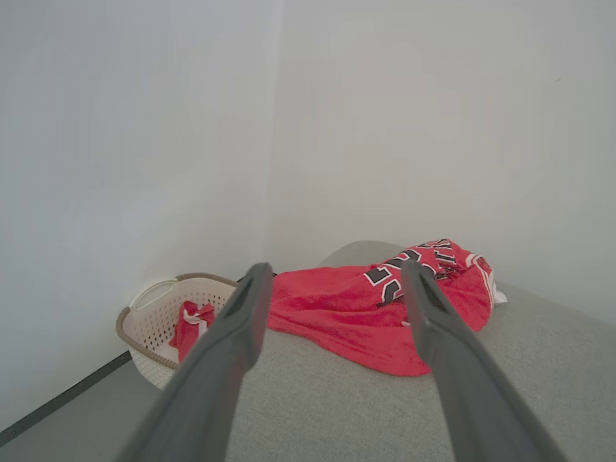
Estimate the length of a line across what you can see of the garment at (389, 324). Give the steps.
True size ~ 13.1 cm
Endpoints: (376, 264), (400, 375)
Size in the image = sqrt((400 - 376)**2 + (375 - 264)**2) = 114 px
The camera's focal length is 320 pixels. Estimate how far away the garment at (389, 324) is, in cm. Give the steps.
Depth = focal length * true size / size in the image = 320 * 13.1 / 114 = 36.8 cm
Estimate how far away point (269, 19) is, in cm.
72.1
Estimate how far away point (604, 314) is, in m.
0.650
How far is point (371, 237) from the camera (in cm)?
83.5
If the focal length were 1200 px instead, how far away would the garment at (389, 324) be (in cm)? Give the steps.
Depth = focal length * true size / size in the image = 1200 * 13.1 / 114 = 137.9 cm
